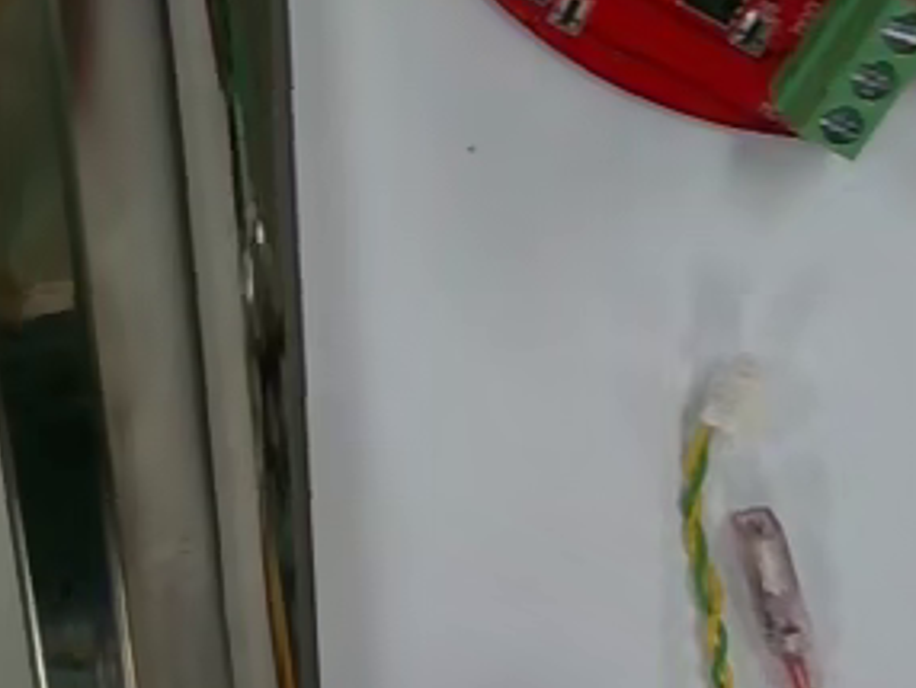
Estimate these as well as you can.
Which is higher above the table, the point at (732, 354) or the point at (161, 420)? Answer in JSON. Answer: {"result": "point at (161, 420)"}
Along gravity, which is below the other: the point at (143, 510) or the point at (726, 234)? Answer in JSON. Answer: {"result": "point at (726, 234)"}
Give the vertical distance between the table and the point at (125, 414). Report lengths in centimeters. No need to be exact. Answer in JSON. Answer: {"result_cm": 3}
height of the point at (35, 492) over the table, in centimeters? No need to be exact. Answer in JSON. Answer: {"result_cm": 3}
